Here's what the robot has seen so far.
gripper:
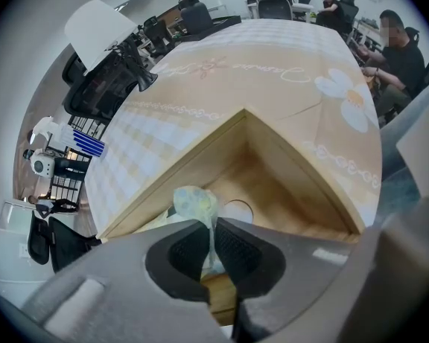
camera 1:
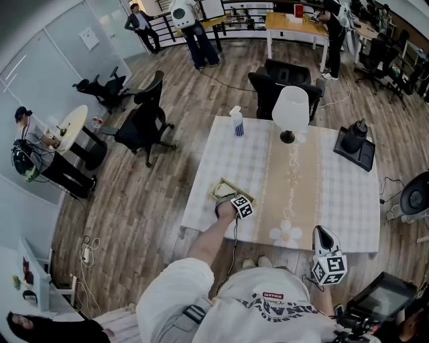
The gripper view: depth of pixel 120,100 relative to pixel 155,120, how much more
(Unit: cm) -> 26.8
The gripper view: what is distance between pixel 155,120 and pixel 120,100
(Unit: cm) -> 61.9
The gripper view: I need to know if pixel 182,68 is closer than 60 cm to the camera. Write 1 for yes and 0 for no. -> 1
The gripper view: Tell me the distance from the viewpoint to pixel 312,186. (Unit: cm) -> 6.0
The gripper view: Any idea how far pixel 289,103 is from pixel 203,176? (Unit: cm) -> 17.3
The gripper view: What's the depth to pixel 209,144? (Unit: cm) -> 8.1
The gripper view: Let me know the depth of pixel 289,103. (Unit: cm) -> 14.0
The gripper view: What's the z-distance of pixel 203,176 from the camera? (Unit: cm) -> 12.1
